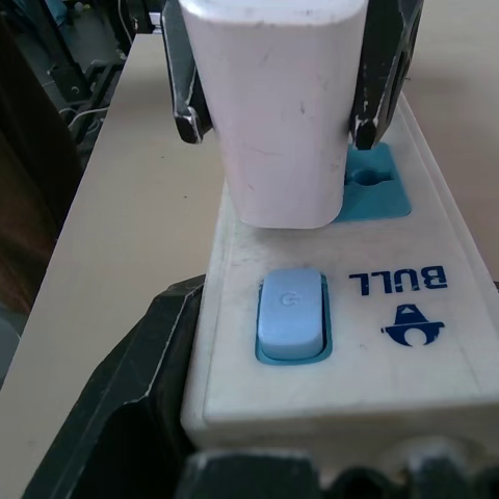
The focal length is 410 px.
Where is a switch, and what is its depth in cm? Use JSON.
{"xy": [291, 333], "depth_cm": 6.7}
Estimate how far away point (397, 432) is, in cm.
6.5
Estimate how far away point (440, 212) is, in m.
0.091
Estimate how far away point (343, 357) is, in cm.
6.7
